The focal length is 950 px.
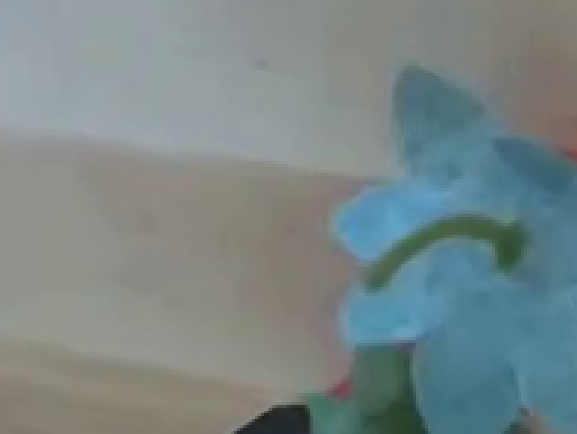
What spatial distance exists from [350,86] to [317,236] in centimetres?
2.4

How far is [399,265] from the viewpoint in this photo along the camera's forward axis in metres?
0.103

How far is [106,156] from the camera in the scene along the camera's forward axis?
0.156 meters

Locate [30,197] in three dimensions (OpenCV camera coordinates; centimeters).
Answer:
(-4.1, -0.3, 16.9)

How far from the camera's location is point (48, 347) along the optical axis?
0.186m

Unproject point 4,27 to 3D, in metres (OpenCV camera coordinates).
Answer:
(-0.041, -0.028, 0.154)

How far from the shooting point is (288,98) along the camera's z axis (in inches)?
5.24

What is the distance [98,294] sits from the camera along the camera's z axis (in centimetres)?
17.2

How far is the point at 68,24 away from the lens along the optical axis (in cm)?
14.7

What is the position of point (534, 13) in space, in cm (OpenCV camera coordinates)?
(2.9, -2.4, 11.0)

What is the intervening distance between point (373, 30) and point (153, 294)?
65mm

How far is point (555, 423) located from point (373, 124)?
5.0 centimetres

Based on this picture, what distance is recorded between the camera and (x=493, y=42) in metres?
0.114

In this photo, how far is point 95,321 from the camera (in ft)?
0.576

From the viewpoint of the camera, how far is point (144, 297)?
0.544ft
